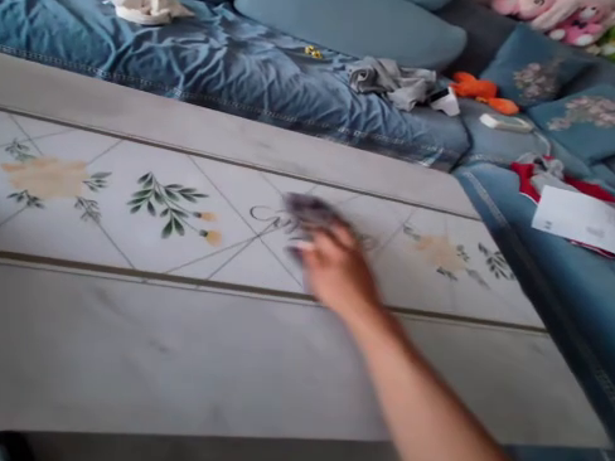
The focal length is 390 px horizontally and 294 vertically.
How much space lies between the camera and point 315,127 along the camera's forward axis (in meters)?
1.06

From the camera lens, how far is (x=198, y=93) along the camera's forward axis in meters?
0.91

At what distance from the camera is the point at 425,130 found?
1.16 meters

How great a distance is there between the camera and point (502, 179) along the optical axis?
118.2cm

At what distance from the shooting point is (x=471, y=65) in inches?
61.58

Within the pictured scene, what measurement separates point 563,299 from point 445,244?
43.6 cm

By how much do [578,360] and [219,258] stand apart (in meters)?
0.83

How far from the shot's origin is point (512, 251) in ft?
3.52

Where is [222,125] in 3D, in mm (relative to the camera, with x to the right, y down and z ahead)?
(-149, -243, 647)

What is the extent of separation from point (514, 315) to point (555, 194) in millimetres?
678

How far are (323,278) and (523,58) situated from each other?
1.66 m

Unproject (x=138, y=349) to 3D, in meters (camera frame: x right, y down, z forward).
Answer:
(-0.163, 0.148, 0.390)

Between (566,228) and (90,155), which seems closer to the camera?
(90,155)

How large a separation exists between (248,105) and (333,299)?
0.75m

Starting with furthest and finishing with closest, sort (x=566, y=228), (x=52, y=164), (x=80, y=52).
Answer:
(x=566, y=228)
(x=80, y=52)
(x=52, y=164)

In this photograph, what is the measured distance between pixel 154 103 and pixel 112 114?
3.51 inches

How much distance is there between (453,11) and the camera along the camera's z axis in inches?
55.13

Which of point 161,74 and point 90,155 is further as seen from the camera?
point 161,74

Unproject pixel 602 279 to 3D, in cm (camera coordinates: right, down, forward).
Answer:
(66.3, 13.6, 101.8)

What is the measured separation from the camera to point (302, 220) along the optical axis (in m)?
0.58

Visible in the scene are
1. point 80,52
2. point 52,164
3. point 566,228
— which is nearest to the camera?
point 52,164

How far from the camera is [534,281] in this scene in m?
1.03
